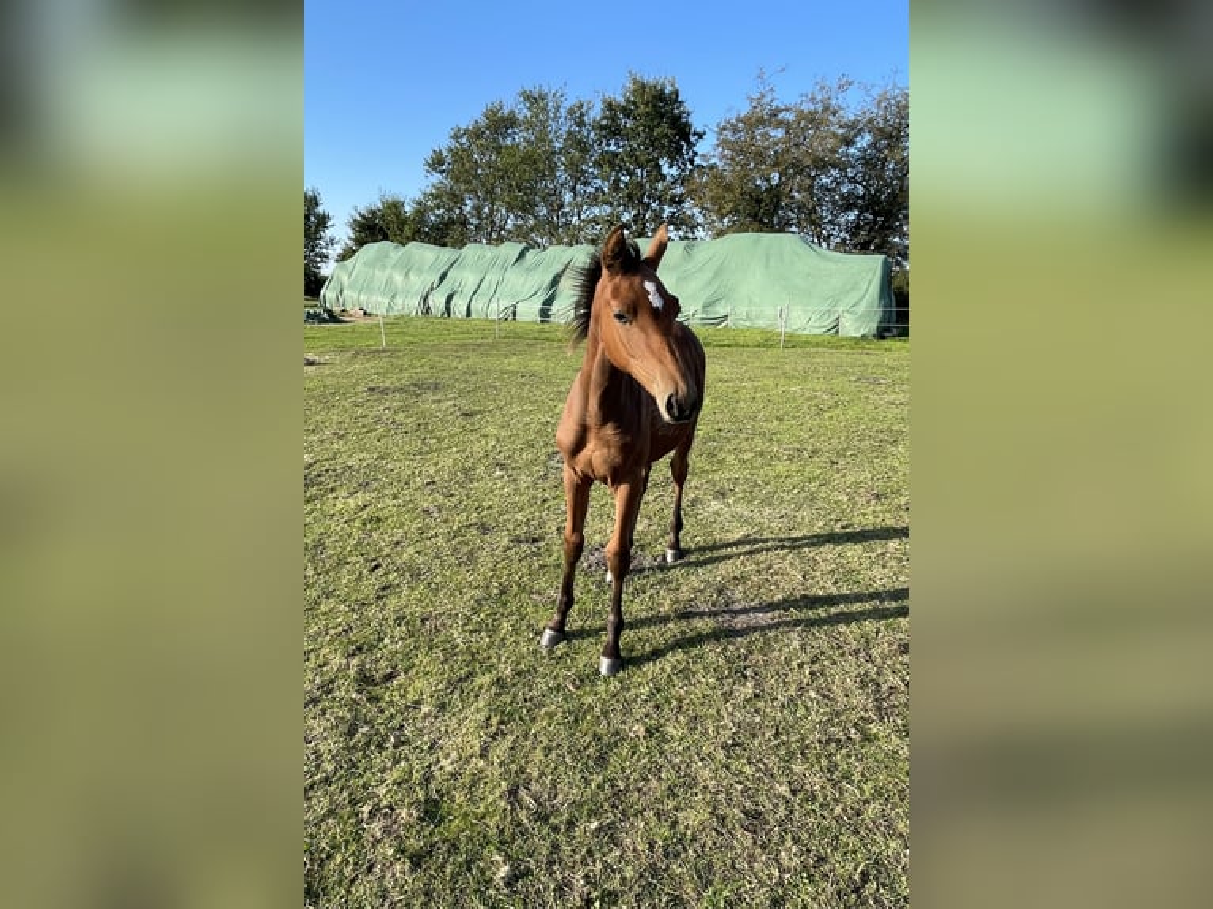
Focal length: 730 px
| camera-to-bay horse distance | 2.29 m |
| the bay horse width | 0.41 m |
| the bay horse real-world length | 1.40 m |
